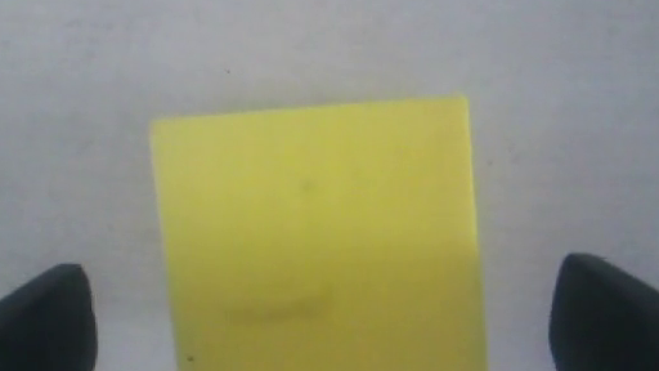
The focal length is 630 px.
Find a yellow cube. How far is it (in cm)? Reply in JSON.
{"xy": [321, 224], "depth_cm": 11.1}
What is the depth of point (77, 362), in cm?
10.7
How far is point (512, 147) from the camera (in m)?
0.177
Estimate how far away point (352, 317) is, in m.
0.112
